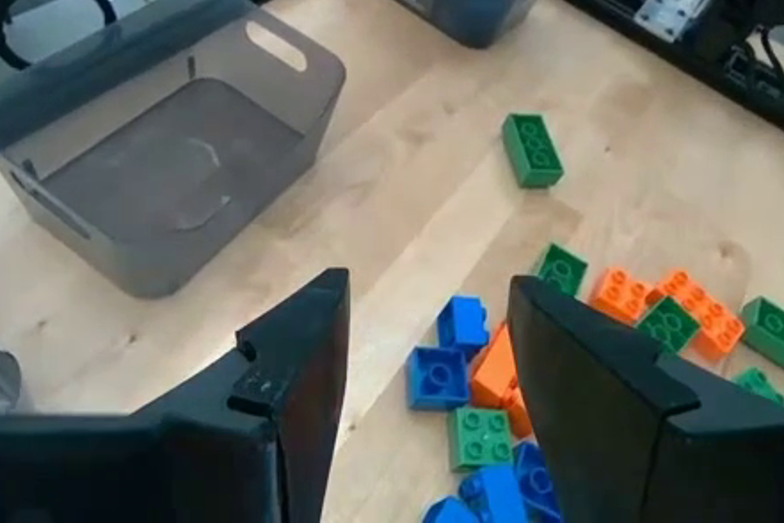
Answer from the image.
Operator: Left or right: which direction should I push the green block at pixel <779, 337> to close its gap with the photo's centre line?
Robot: left
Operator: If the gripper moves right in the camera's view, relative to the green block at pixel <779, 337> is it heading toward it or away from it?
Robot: toward it
